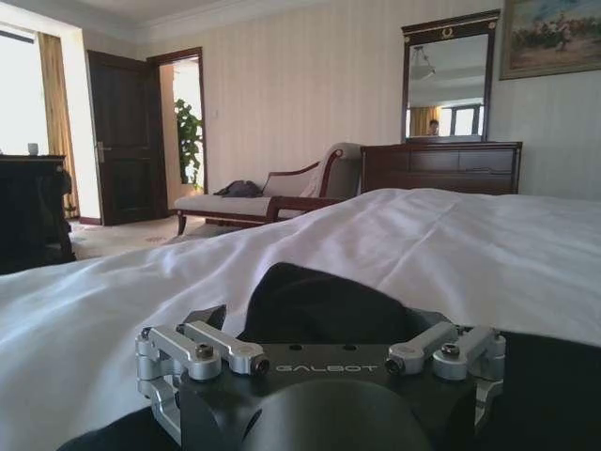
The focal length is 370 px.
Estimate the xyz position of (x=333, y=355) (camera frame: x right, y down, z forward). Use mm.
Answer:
(13, 44, 127)

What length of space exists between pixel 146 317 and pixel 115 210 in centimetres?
461.8

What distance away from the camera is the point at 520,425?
0.174 metres

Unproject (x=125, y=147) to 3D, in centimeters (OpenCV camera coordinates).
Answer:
(-209.6, -98.0, 448.5)

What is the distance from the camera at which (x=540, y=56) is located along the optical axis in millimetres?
2774

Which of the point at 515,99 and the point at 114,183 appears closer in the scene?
the point at 515,99

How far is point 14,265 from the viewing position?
260.2cm

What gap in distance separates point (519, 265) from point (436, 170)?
2563 millimetres

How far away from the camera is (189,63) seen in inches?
185.82

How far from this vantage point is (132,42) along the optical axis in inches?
180.01

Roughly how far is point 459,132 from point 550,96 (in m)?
0.672

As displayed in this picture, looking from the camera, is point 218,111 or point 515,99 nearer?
point 515,99

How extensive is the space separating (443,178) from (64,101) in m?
4.228

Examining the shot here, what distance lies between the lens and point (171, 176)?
5.190m

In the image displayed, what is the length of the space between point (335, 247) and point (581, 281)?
0.932ft

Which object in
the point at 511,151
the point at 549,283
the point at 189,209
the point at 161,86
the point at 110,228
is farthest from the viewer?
the point at 161,86

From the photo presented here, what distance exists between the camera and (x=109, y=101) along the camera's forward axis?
14.047 ft

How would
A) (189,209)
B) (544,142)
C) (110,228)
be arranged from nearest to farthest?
(544,142), (189,209), (110,228)

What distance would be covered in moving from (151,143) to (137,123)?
0.982 ft

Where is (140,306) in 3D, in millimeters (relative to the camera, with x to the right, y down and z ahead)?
(-133, 67, 312)

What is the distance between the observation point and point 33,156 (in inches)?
103.26

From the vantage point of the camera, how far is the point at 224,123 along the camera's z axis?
169.08 inches

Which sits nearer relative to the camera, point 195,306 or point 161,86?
point 195,306
